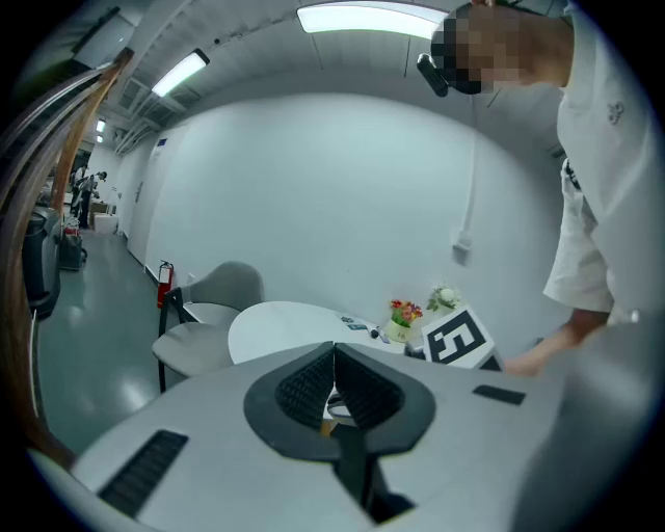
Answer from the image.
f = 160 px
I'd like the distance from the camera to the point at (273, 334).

44.4 cm.

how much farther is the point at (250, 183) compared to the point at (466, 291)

23.4 cm.

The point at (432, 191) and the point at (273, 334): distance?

100.1 cm.

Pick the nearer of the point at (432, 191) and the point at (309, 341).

The point at (309, 341).

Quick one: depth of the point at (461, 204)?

70.3 cm.

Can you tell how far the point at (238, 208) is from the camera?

96.6 cm.

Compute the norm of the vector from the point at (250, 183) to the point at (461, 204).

133.1 cm.

